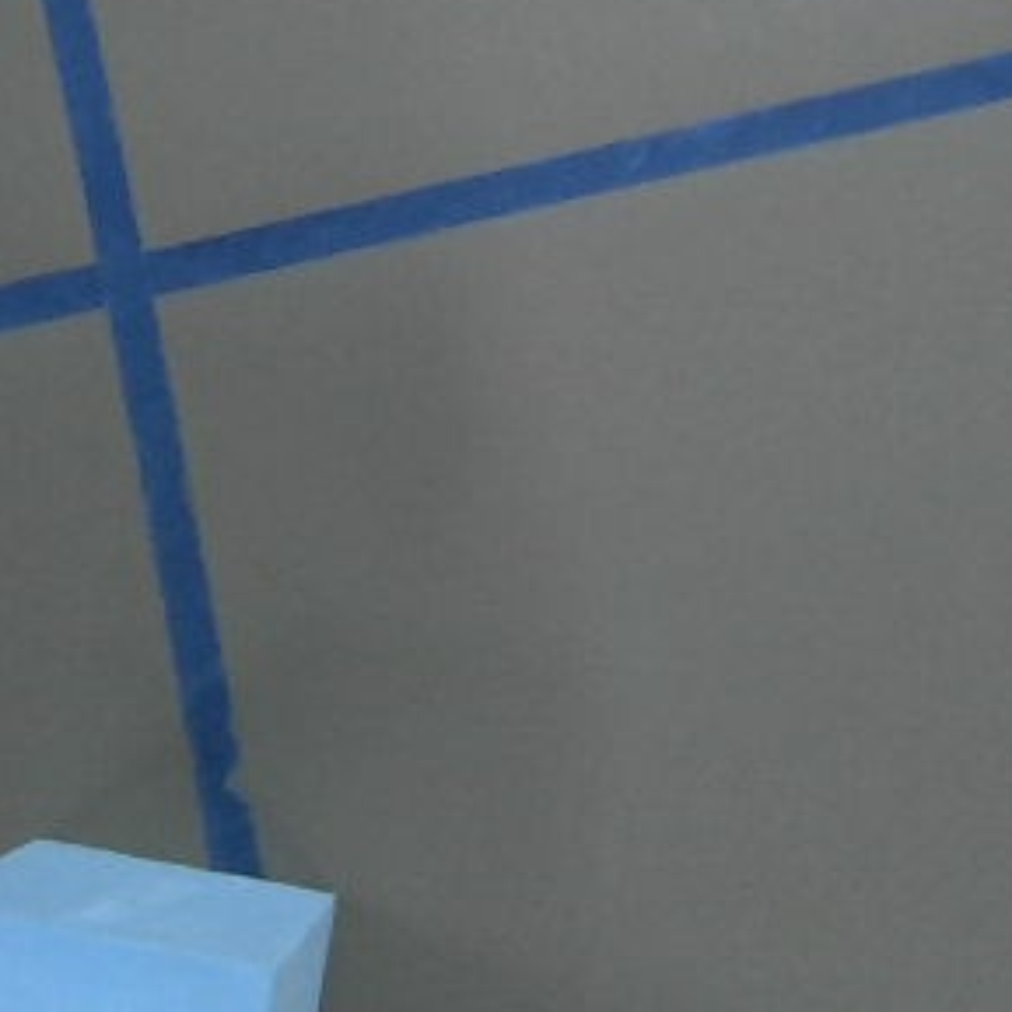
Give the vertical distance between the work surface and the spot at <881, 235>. 0.000 metres
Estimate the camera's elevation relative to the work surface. 0.324 metres
